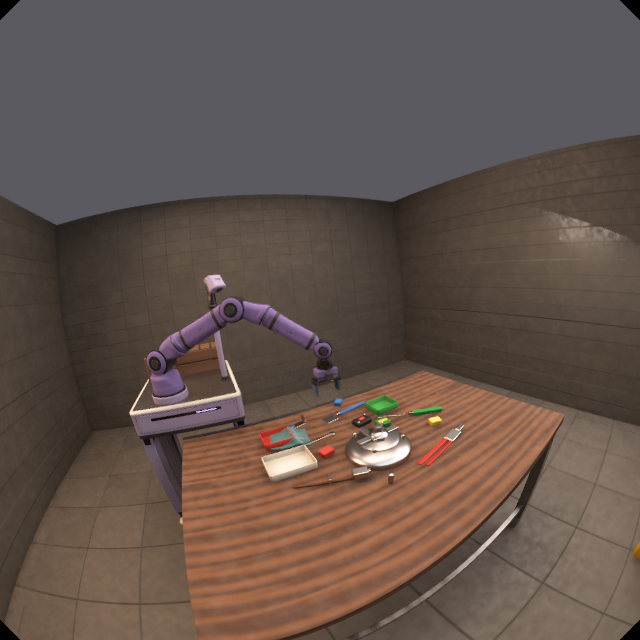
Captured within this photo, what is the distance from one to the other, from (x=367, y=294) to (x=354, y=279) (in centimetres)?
30.7

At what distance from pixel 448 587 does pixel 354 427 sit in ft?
3.33

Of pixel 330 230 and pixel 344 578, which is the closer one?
pixel 344 578

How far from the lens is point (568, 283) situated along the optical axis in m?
1.72

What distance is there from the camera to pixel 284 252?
319.3cm

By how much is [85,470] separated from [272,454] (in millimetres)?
2380

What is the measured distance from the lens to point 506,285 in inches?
94.85

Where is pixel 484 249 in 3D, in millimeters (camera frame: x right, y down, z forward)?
(1912, -819, 2587)

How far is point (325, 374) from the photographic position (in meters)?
1.09

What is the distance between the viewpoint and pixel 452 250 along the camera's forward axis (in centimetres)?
302.4

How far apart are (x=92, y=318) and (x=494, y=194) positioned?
4778 millimetres

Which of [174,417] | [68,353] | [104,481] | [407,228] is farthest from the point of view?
[407,228]

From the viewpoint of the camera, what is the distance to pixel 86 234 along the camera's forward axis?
2.11 metres

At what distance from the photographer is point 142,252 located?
2.46 m

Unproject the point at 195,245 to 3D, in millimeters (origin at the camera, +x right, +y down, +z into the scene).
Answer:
(-1431, -857, 2727)

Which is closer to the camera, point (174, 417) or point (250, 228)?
point (174, 417)

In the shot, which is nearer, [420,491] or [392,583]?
[392,583]

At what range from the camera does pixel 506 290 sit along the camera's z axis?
2.42 m

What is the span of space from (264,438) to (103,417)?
2833 mm

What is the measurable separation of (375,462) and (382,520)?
24.4 cm

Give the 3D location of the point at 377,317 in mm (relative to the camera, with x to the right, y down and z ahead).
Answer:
(858, -37, 3882)

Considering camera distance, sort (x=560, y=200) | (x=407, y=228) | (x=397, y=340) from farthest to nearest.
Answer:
(x=397, y=340) → (x=407, y=228) → (x=560, y=200)

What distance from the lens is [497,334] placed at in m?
2.61
